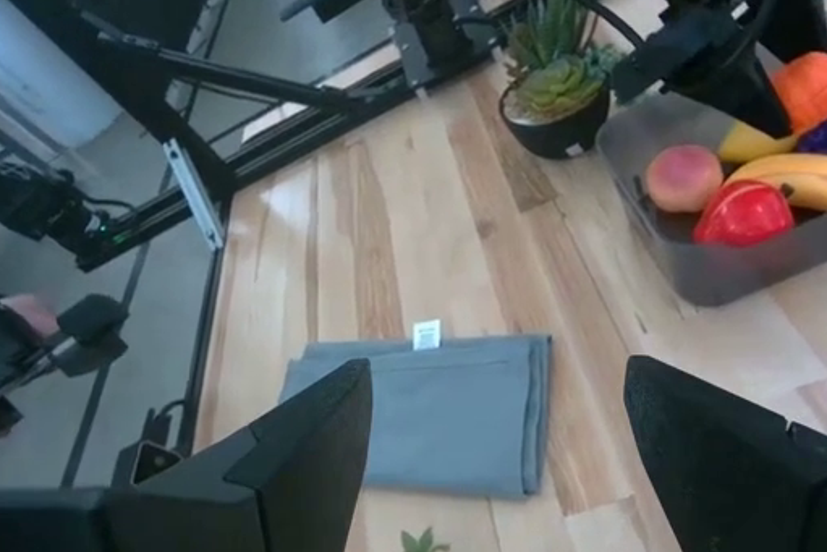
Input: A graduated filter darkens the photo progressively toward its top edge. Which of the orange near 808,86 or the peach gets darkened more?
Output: the orange
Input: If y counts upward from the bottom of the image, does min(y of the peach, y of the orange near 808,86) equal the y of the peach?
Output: yes
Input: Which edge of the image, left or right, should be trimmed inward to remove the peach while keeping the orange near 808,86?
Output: left
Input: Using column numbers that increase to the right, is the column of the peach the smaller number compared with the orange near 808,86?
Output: yes
